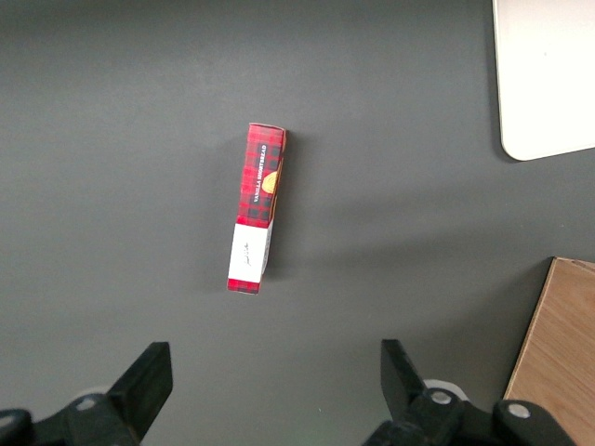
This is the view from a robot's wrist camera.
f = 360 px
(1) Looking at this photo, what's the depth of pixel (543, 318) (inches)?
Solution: Approx. 21.0 in
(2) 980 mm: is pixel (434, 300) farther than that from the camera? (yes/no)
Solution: No
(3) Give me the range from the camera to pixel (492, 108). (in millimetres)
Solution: Approx. 498 mm
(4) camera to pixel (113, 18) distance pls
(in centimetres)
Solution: Approx. 48.1 cm
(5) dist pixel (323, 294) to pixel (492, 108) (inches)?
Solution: Approx. 14.2 in
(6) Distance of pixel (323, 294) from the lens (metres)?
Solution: Approx. 0.568 m
